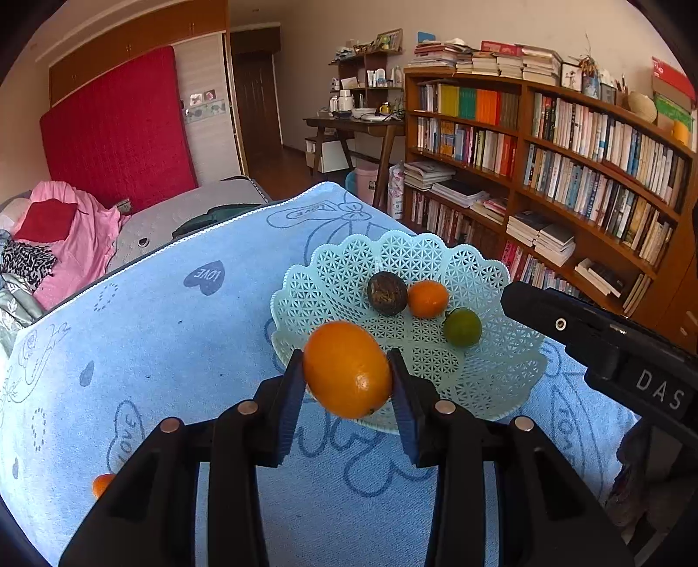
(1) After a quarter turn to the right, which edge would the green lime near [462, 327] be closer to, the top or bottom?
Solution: Bottom.
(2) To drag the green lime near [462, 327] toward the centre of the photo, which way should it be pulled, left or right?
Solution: Left.
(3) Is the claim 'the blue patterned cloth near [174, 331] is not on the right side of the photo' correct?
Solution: Yes.
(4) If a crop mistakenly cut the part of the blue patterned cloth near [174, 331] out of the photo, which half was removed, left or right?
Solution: Left.
